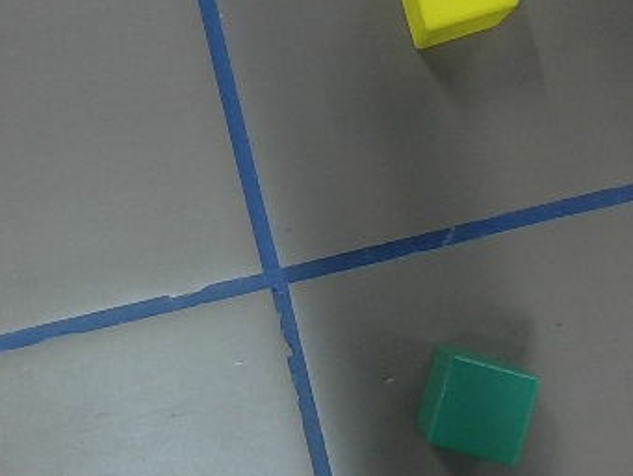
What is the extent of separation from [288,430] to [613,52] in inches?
11.30

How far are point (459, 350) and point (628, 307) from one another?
0.101 m

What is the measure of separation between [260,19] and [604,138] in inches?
8.21

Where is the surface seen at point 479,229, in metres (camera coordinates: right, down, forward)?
(0.095, -0.005, 0.504)

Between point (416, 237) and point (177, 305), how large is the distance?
14.6 centimetres

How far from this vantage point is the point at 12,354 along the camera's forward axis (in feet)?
1.638

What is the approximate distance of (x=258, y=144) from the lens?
1.643ft

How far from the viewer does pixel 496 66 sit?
0.503m

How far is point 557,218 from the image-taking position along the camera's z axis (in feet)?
1.657

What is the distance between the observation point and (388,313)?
504 mm

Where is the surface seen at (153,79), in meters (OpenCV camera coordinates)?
(-0.094, -0.091, 0.499)

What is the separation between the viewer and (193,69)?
49.9 centimetres

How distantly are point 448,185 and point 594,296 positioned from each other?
10.8cm

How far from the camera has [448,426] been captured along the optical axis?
1.512ft

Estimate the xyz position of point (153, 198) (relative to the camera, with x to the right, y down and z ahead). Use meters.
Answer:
(-0.095, -0.023, 0.500)

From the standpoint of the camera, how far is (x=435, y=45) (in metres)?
0.501

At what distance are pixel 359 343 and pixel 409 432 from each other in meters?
0.061

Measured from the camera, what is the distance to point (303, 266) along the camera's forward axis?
1.648ft
